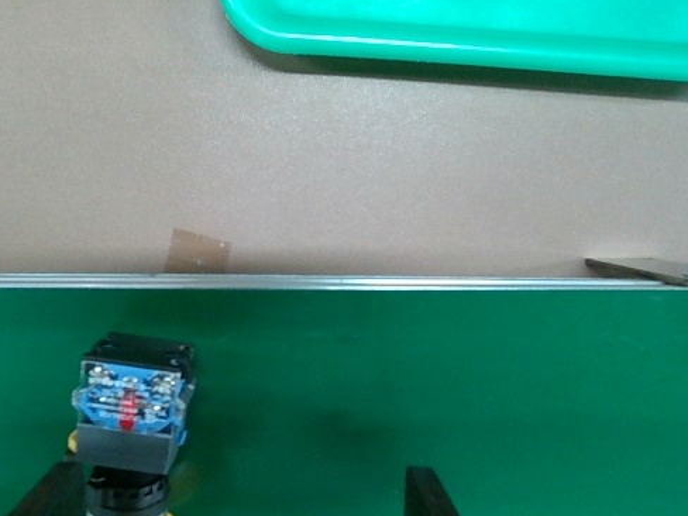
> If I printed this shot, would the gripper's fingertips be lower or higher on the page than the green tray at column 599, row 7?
lower
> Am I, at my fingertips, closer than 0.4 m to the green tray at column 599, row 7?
yep
